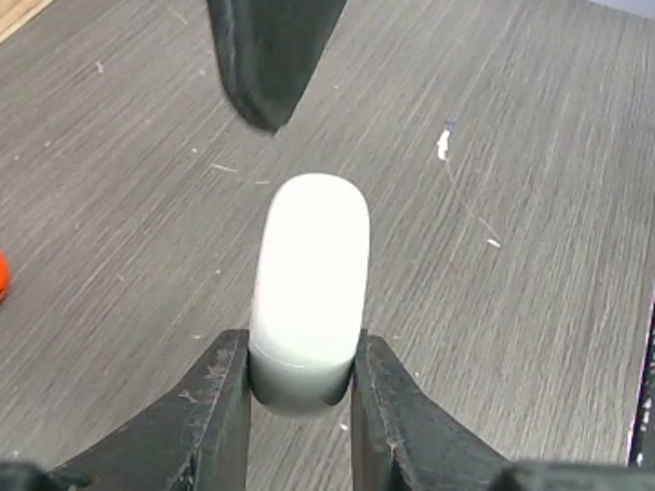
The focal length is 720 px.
Q: What does the white earbud measure across? [centimeters] Tell me briefly.
A: It's about 2.0 centimetres across.
Q: wondering how long the white earbud is
[centimeters] Tell me briefly.
A: Probably 4.8 centimetres.
